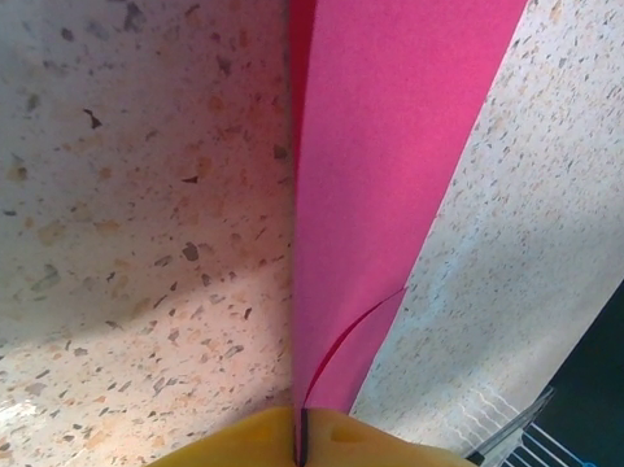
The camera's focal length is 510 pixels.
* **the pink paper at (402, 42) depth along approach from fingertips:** 3.1 centimetres
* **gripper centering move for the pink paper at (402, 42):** 1.8 centimetres to the right / 6.5 centimetres up
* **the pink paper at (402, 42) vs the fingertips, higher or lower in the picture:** higher
